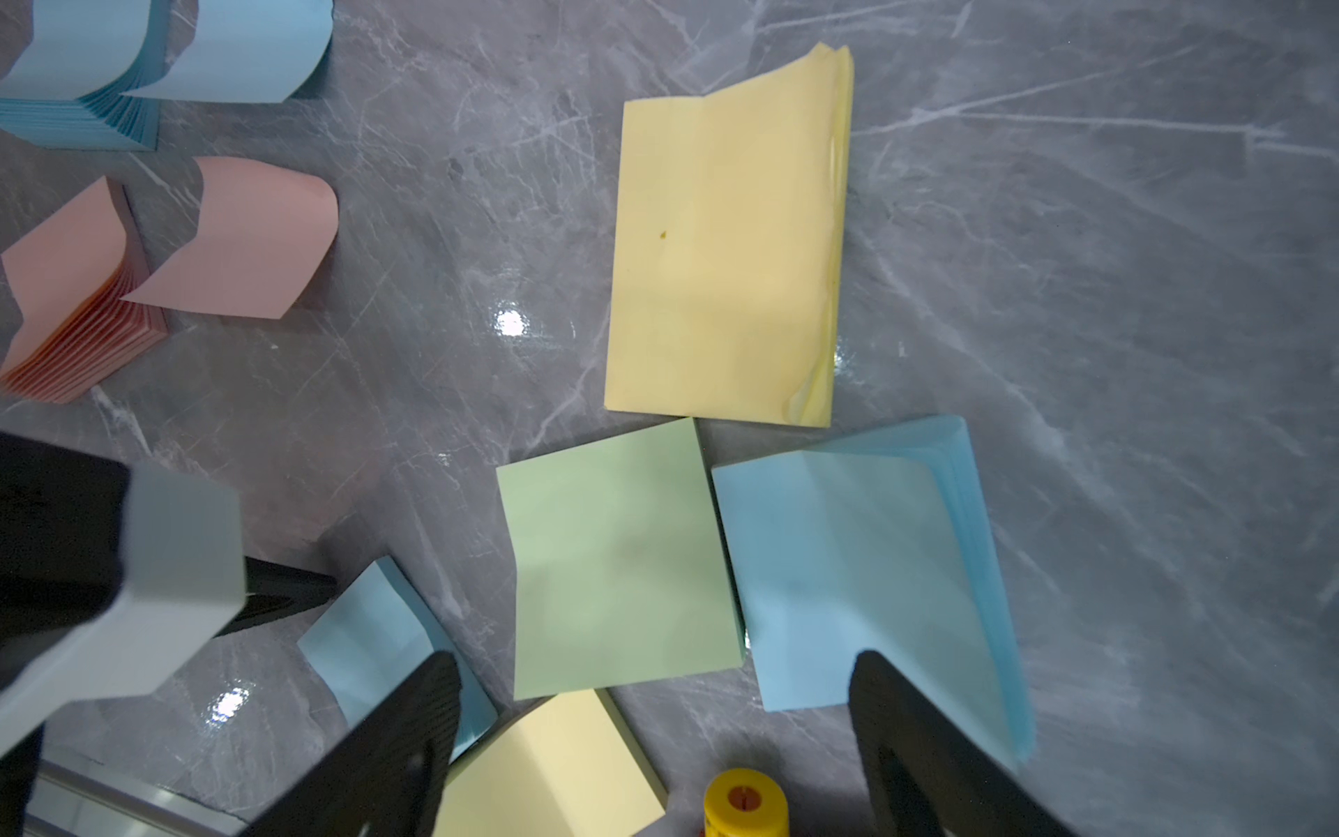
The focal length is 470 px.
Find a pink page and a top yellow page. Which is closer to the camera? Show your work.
Pink page: pixel (244, 268), depth ≈ 20.9 cm
Top yellow page: pixel (732, 169), depth ≈ 15.4 cm
Depths: 15.4 < 20.9
Closer: top yellow page
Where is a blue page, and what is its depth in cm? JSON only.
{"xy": [379, 632], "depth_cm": 19.1}
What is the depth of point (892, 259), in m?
0.158
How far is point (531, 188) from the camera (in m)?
0.185
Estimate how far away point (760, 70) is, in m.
0.168
